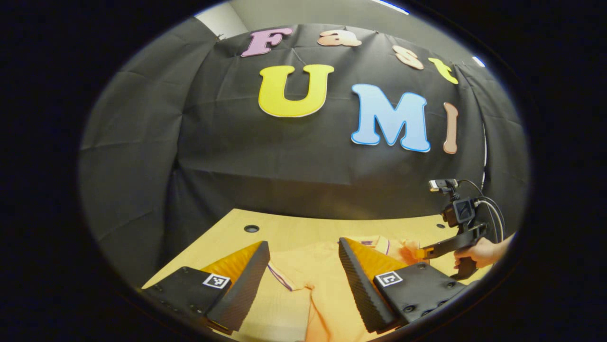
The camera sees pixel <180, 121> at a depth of 25 inches.
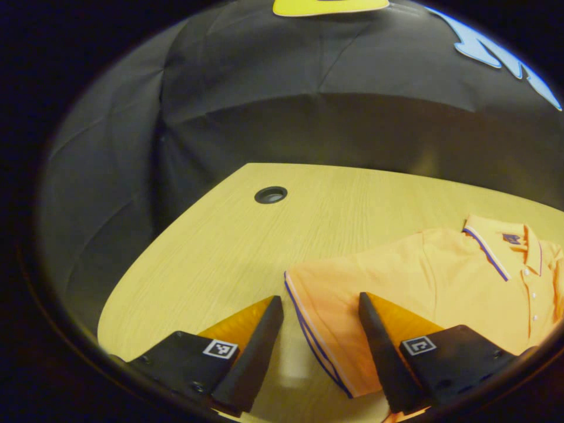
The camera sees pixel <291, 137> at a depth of 15 inches.
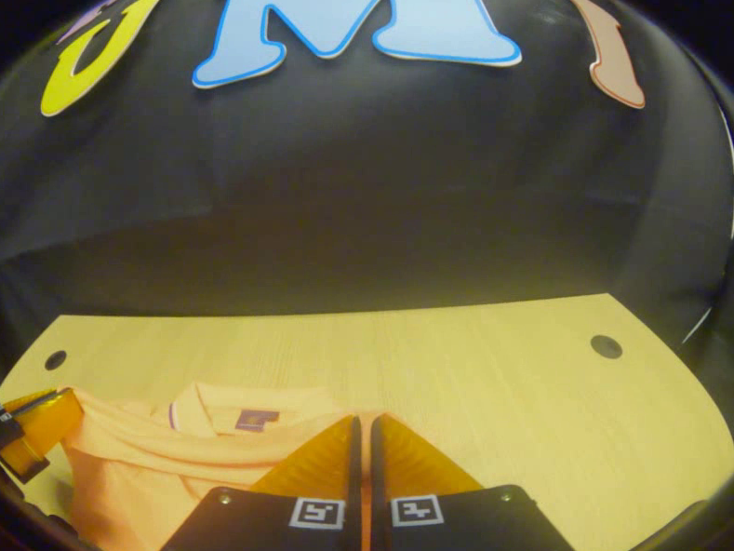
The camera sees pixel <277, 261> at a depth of 14 inches.
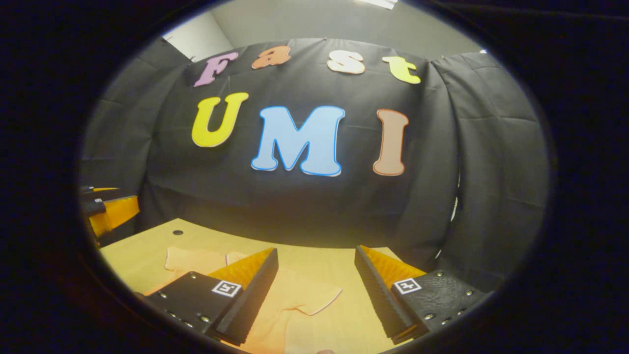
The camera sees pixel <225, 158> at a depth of 19 inches.
